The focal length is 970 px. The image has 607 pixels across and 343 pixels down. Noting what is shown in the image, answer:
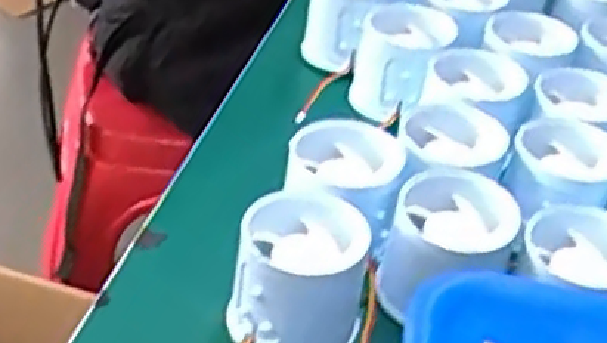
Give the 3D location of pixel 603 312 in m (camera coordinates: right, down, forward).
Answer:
(0.100, 0.047, 0.325)

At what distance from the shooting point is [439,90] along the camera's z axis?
0.52 metres

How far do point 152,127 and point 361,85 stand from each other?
19.54 inches

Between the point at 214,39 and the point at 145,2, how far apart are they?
110mm

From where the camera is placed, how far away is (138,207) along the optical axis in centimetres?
106.5

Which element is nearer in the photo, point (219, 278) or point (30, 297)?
point (219, 278)

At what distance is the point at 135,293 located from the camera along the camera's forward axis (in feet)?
2.40

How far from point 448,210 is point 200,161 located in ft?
0.91

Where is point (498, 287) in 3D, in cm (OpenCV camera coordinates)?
(6.4, 3.8, 31.8)

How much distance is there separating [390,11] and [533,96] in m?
0.11

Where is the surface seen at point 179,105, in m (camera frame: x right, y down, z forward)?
(-0.128, -0.068, 0.996)

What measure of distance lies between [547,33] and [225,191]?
233 millimetres

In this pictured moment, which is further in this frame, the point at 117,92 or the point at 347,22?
the point at 117,92

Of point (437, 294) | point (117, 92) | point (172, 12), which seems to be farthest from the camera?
point (117, 92)

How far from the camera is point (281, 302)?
1.240 ft

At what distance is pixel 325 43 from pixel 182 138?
1.443 ft

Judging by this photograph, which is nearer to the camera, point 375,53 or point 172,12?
point 375,53

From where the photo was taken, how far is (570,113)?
50.8 centimetres

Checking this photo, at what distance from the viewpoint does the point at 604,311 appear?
326 mm

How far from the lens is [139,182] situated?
41.54 inches

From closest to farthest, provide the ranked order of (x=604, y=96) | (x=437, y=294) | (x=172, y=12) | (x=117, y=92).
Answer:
(x=437, y=294) < (x=604, y=96) < (x=172, y=12) < (x=117, y=92)

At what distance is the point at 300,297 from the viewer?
37.7cm

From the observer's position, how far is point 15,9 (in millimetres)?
2425
